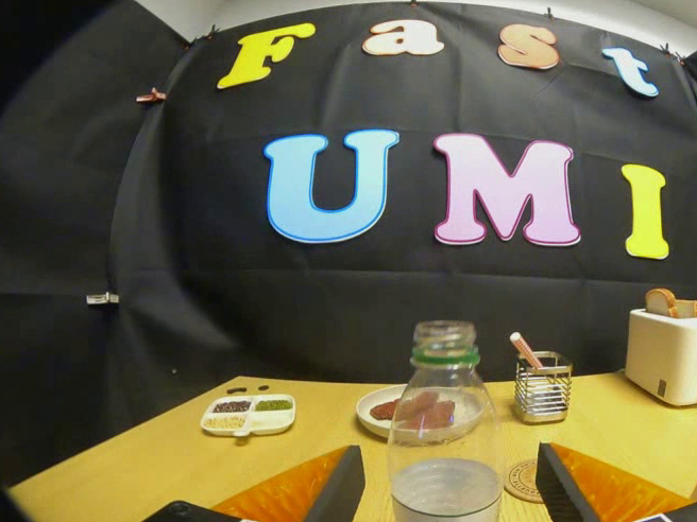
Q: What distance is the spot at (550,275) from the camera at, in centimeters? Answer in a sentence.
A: In camera coordinates, the spot at (550,275) has a depth of 66.3 cm.
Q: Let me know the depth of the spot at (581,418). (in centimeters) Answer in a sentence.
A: The spot at (581,418) appears at a camera distance of 37.4 cm.
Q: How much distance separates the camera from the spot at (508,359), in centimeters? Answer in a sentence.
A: The spot at (508,359) sits 65.0 cm from the camera.
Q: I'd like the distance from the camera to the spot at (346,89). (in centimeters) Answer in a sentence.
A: In camera coordinates, the spot at (346,89) has a depth of 80.9 cm.
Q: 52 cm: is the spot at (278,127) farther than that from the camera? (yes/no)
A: Yes.
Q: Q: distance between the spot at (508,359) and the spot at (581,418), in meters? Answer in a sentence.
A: The spot at (581,418) lies at a distance from the spot at (508,359) of about 0.278 m.
